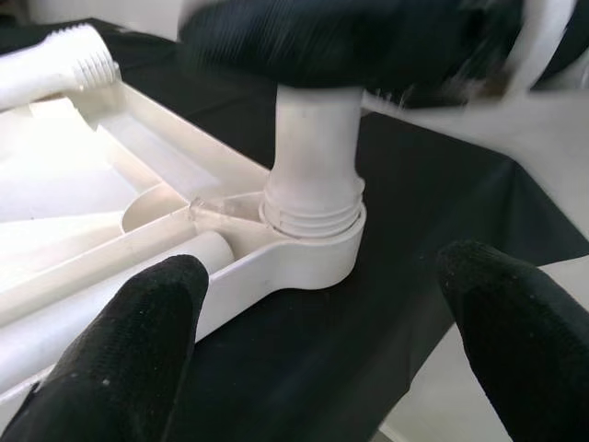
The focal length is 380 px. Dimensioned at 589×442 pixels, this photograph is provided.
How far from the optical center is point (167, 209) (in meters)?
0.226

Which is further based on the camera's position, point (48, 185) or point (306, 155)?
point (48, 185)

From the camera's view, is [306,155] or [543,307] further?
[306,155]

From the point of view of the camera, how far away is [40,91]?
327 mm

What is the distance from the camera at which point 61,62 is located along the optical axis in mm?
327

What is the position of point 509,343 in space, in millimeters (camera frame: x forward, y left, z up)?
(73, -41, -23)

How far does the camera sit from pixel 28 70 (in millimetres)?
319

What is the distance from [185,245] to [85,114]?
23.1 cm

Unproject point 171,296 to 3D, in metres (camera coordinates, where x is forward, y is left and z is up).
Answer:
(0.080, 0.027, -0.015)

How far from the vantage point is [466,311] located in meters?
0.087

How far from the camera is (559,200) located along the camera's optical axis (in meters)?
0.342

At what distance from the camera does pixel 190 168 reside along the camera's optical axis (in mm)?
297

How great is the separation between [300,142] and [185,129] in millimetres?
165

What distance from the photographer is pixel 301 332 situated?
0.643 feet

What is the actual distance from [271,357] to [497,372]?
0.126 metres

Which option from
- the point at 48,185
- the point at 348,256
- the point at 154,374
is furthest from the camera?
the point at 48,185

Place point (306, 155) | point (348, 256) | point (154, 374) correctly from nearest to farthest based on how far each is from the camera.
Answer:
1. point (154, 374)
2. point (306, 155)
3. point (348, 256)

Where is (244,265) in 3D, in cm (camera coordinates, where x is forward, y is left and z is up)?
(18.1, 2.5, -2.0)

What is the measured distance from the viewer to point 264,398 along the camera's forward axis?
17.1 centimetres

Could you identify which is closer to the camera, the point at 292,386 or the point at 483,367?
the point at 483,367

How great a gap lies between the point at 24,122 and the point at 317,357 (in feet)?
1.037

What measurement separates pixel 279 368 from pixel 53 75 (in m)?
0.320

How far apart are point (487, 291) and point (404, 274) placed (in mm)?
148
